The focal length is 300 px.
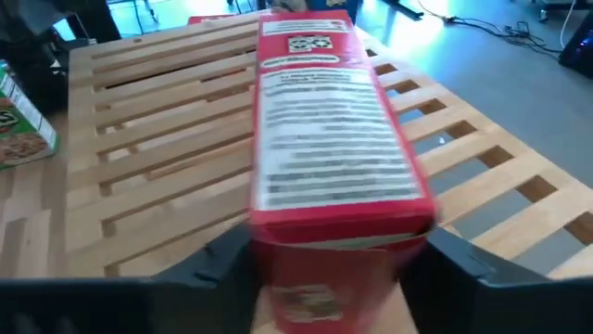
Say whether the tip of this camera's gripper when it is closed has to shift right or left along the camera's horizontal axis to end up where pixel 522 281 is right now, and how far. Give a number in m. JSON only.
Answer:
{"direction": "right", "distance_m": 0.031}

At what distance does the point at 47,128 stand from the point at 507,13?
344.3 centimetres

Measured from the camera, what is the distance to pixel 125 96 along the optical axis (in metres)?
0.219

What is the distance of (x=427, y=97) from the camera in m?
0.213

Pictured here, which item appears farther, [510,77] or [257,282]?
[510,77]

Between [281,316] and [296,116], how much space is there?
6.9cm

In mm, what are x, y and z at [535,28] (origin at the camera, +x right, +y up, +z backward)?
(1946, 1156, -2484)

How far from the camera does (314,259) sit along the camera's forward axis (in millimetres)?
74

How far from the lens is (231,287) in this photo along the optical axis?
0.064 meters

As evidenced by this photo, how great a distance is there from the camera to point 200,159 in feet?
0.602

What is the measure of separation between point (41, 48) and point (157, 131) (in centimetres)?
41.5

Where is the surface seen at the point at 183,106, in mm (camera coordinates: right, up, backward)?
(-85, 43, -215)

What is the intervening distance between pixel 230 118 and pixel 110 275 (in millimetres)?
115

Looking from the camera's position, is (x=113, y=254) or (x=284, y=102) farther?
(x=113, y=254)

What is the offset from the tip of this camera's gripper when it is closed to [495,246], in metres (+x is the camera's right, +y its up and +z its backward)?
(0.078, -0.018, -0.027)

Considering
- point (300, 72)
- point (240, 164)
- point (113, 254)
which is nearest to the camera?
point (300, 72)

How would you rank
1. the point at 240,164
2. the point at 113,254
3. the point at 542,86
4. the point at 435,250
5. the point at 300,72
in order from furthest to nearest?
the point at 542,86
the point at 240,164
the point at 113,254
the point at 300,72
the point at 435,250

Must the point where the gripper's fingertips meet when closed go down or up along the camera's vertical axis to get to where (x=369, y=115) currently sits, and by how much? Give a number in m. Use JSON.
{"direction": "up", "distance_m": 0.033}

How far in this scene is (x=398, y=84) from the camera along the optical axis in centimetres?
22.8

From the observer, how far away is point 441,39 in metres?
2.404

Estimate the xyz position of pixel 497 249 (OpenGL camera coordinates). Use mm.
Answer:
(89, -38, -135)

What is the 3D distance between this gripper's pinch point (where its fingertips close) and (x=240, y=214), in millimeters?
61

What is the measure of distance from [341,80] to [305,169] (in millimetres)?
40

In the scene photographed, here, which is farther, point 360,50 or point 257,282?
point 360,50

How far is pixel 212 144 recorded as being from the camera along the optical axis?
184 millimetres

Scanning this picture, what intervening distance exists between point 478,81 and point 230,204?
230.9cm

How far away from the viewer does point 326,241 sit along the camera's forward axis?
0.070 m
